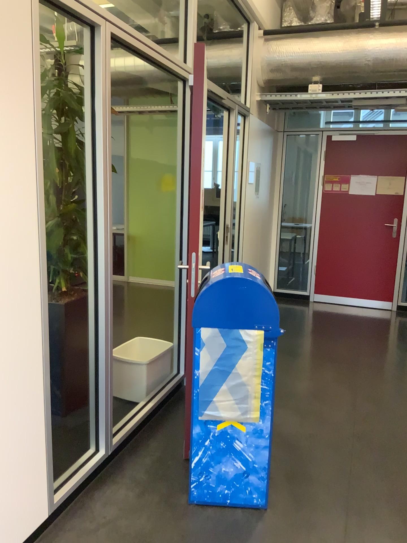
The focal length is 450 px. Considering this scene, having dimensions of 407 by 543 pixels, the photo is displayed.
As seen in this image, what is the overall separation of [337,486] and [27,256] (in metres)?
1.83

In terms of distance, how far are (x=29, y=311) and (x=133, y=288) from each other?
1336mm

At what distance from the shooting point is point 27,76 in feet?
4.98

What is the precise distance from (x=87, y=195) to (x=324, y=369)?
2.34 m

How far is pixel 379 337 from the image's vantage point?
4.49m

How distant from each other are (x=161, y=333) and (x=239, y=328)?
1359mm

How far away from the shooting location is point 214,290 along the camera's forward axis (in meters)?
1.92

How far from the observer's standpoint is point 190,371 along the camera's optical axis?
203 cm

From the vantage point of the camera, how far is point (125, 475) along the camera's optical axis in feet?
7.45

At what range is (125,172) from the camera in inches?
114

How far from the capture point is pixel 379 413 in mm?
2969

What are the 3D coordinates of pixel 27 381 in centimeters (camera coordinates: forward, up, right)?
(168, -43, -65)

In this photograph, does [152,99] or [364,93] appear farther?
[364,93]

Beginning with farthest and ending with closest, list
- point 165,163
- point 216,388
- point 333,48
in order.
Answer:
point 333,48 → point 165,163 → point 216,388

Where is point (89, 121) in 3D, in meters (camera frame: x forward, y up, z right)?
(2.49, 0.79, -0.62)

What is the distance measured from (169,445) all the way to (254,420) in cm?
75

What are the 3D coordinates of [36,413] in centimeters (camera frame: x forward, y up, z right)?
(174, -57, -64)

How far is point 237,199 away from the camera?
4.50 metres

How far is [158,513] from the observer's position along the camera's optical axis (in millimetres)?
2021

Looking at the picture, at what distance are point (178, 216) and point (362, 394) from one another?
1825 mm

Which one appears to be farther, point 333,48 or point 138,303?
point 333,48

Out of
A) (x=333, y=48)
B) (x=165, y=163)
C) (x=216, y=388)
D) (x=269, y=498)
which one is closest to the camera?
(x=216, y=388)

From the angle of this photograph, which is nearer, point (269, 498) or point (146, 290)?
point (269, 498)
